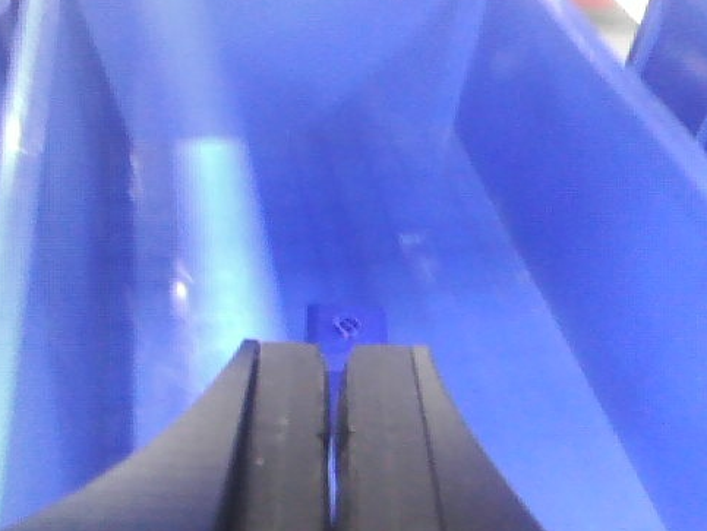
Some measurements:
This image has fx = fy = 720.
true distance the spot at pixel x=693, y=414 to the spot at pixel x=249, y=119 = 39.2 centimeters
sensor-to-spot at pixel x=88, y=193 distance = 44.6 centimeters
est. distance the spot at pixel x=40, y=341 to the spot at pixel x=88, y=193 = 17.5 centimeters
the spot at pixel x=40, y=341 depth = 29.2 centimeters
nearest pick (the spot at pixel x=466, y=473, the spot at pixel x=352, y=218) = the spot at pixel x=466, y=473
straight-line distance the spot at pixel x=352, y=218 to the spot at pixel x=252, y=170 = 9.7 centimeters
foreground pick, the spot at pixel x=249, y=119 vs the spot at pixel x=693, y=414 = the spot at pixel x=693, y=414
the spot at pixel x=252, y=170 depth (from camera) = 59.5 centimeters
